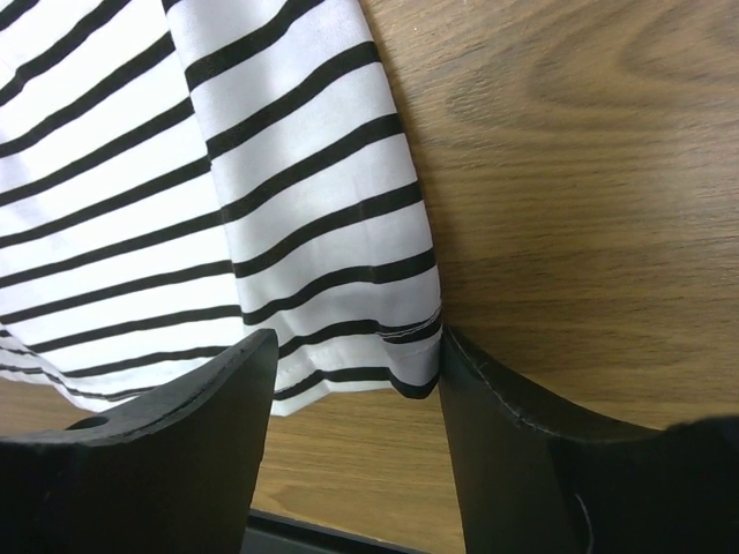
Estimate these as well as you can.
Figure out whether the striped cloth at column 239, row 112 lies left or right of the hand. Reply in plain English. Left.
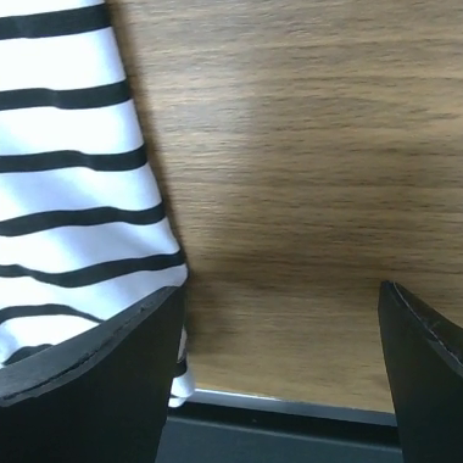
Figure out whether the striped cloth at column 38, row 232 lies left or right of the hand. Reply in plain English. Left.
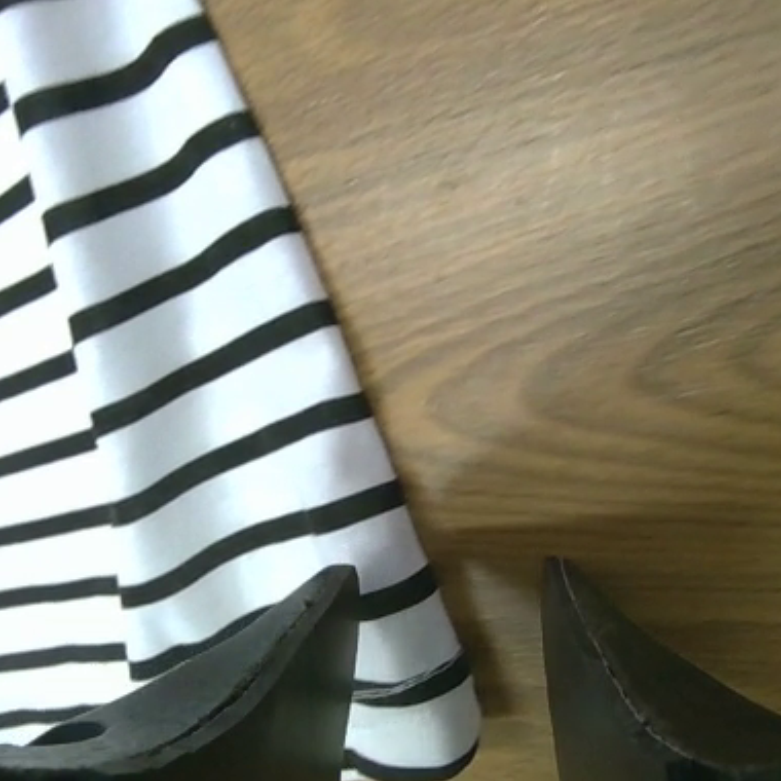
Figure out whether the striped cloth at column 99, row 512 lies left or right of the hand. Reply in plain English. Left.
